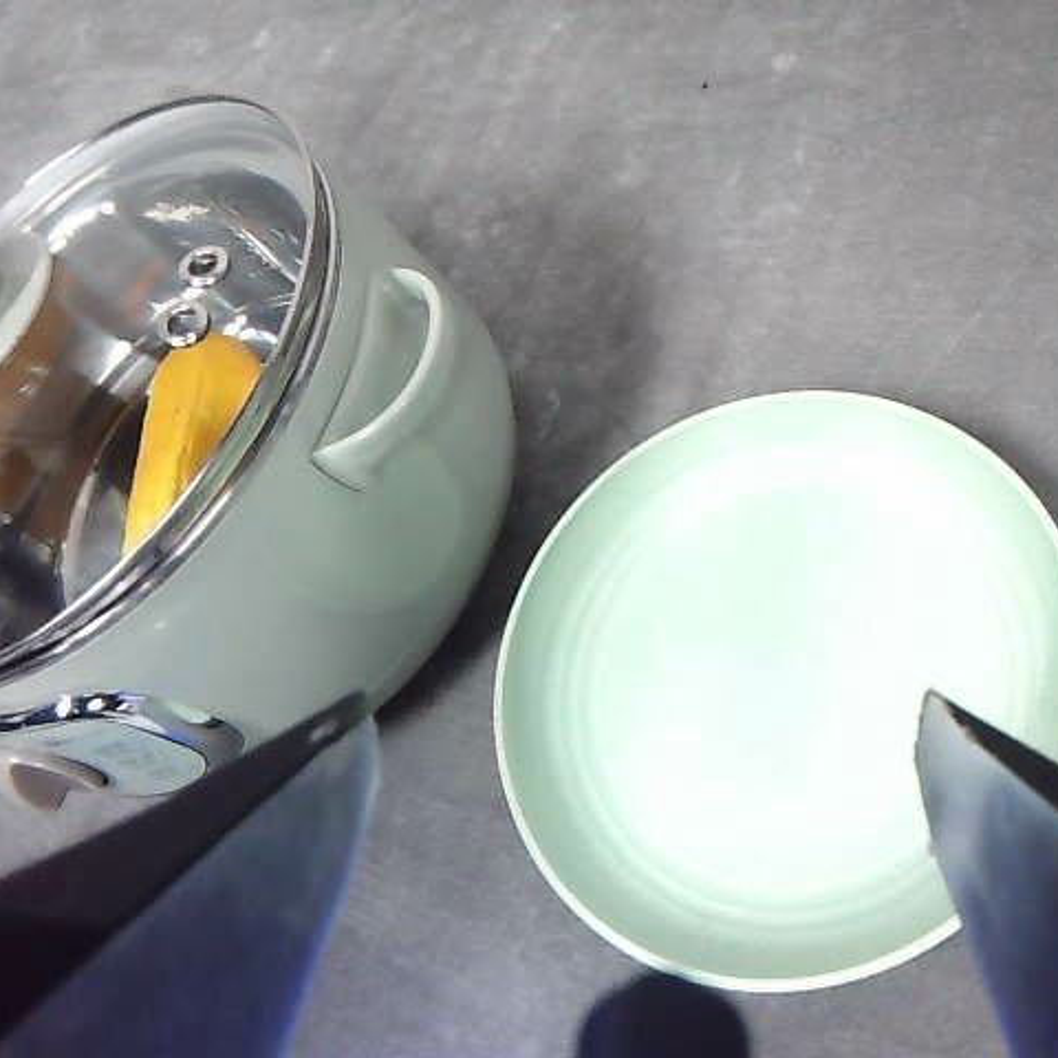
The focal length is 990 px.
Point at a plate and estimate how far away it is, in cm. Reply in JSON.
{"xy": [796, 664], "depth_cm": 34.5}
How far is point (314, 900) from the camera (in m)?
0.110
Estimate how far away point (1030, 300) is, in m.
0.373
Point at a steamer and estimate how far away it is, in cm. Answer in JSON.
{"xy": [347, 532], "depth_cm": 33.0}
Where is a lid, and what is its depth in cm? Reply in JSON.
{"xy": [148, 355], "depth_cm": 44.5}
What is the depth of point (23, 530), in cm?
42.3
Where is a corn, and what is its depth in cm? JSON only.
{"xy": [186, 430], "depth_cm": 39.6}
